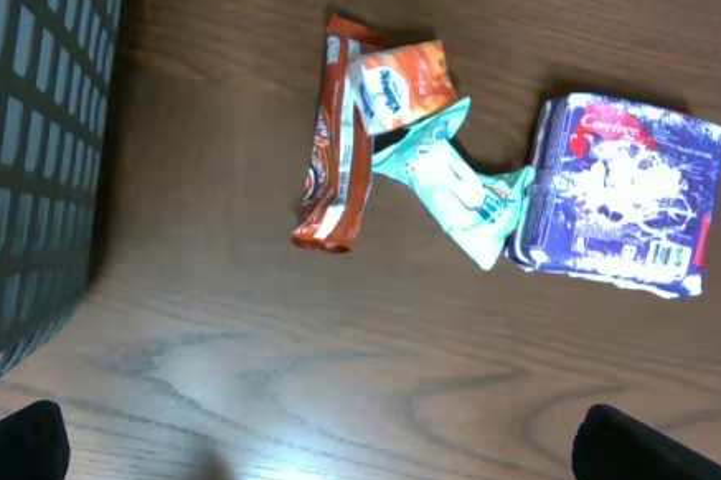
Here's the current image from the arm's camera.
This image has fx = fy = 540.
Which is narrower when measured in real life, the small orange packet seen at 400,76 or the purple packet seen at 616,220? Answer: The small orange packet
Going from the barcode seen at 667,254 to the small orange packet seen at 400,76, what are the camera-frame left/right, up/down and forward/back distances? No need to be exact. Answer: 184 mm left / 121 mm up / 3 mm back
Relative to the small orange packet seen at 400,76, how far left/right, up/down and forward/back is the purple packet seen at 616,220, using the camera's directions? No need to be exact. Answer: 148 mm right / 97 mm down / 1 mm forward
